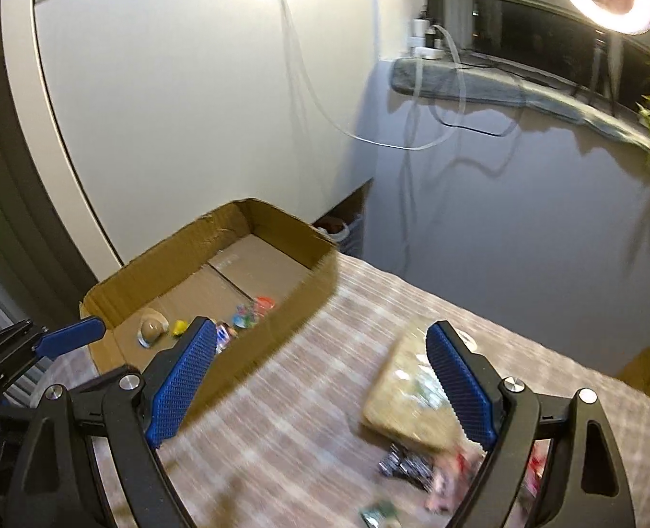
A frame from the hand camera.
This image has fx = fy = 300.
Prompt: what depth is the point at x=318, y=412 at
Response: About 23.5 centimeters from the camera.

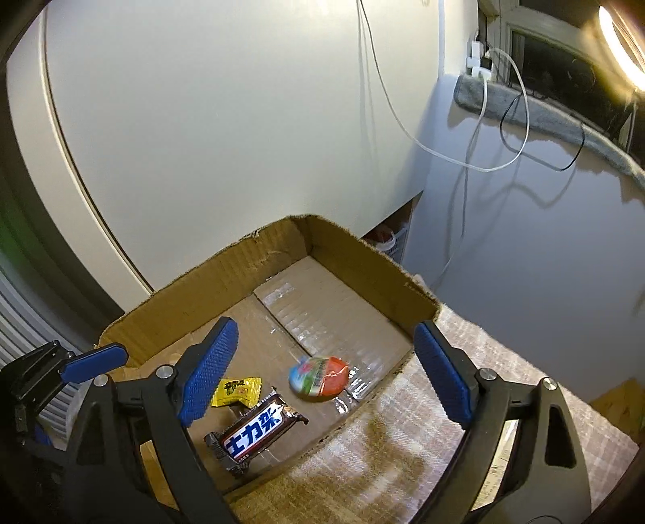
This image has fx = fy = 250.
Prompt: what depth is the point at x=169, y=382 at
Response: About 6.2 centimeters from the camera.

